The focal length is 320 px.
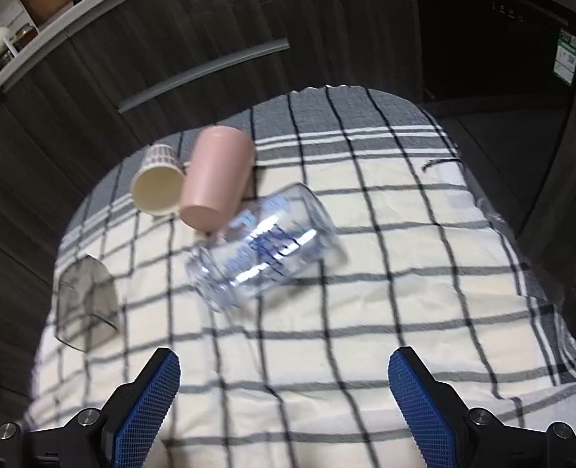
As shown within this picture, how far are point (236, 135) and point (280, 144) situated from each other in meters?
0.084

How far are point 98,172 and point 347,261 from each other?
3.840 feet

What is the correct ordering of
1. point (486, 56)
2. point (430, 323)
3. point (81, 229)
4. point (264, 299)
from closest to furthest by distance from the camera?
point (430, 323) → point (264, 299) → point (81, 229) → point (486, 56)

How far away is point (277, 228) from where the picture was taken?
0.245m

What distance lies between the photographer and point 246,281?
247 mm

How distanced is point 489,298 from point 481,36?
60.4 centimetres

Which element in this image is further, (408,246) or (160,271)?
(160,271)

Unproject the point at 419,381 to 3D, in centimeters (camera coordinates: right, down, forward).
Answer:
(3.9, 4.3, 8.1)

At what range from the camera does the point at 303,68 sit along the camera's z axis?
0.900 m

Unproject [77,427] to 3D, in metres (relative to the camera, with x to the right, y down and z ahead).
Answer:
(-0.056, 0.049, 0.058)

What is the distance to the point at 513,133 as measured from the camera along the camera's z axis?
0.523 meters

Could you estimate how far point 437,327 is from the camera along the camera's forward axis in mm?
226

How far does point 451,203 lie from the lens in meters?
0.291

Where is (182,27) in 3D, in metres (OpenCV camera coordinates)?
(-0.296, -0.601, 0.738)

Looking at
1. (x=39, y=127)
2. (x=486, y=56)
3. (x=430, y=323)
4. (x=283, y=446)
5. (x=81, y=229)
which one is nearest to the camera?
(x=283, y=446)

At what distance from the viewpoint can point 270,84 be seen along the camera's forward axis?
936 millimetres

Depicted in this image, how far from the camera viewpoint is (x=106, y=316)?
30.4cm

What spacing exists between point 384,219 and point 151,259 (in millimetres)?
266

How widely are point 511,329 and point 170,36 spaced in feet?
3.289

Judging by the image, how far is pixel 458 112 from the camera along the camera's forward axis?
75.4 cm

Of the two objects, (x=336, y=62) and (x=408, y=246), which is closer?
(x=408, y=246)

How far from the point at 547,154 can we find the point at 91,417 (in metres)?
0.666

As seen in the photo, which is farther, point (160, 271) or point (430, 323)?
point (160, 271)
